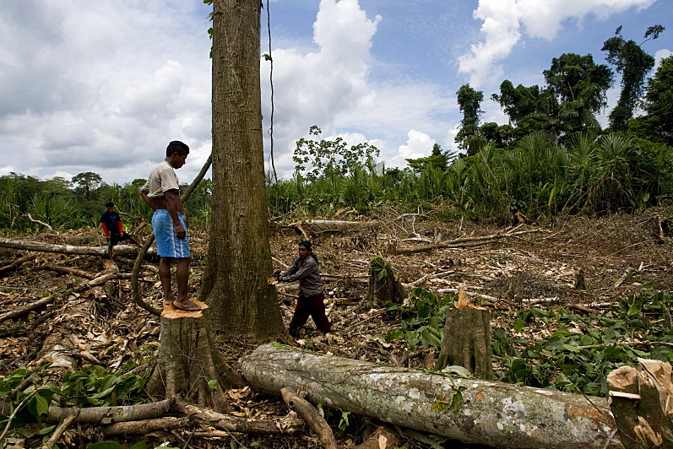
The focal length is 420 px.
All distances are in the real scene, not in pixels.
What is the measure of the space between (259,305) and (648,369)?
280 cm

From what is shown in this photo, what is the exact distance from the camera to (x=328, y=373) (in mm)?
2591

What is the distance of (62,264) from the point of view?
19.8ft

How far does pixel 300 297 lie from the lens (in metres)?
4.12

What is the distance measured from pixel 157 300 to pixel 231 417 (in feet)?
9.13

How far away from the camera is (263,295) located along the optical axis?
3620 millimetres

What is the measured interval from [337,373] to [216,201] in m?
1.83

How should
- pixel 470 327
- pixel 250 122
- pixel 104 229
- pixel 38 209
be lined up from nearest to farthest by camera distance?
pixel 470 327
pixel 250 122
pixel 104 229
pixel 38 209

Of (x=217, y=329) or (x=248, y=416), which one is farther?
(x=217, y=329)

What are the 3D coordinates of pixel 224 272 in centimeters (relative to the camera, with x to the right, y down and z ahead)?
(-93, 40, 360)

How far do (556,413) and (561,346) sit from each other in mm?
1394

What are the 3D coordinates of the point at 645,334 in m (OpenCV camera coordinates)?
(2.69, 0.96, 3.50)

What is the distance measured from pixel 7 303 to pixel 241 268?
291cm

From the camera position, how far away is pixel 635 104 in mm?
30257

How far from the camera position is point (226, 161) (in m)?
3.55

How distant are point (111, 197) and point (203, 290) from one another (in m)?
8.57

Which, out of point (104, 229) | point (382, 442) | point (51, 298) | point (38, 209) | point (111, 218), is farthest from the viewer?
point (38, 209)

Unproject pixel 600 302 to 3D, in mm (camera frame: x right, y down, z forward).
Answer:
(2916, 862, 4467)

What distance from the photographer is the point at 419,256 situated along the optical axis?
7.11m

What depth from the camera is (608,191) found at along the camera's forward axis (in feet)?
31.1

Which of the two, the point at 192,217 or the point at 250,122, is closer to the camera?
the point at 250,122

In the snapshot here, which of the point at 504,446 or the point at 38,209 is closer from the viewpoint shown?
the point at 504,446

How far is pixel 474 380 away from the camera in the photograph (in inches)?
89.6
